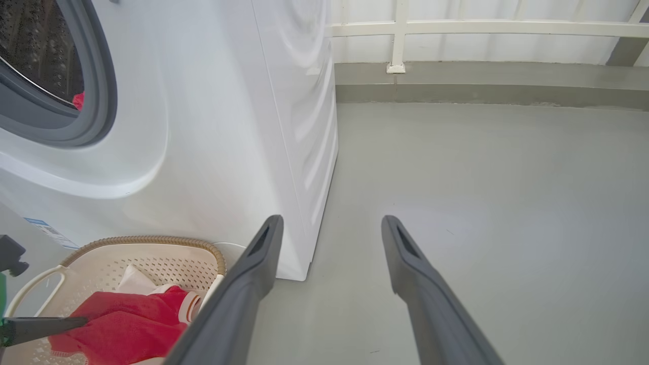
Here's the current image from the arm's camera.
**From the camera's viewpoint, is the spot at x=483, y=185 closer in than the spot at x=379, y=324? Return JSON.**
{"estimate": false}

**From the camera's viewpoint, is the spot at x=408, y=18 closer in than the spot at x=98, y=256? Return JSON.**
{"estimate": false}

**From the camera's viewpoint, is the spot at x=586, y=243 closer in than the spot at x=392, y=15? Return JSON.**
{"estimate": true}

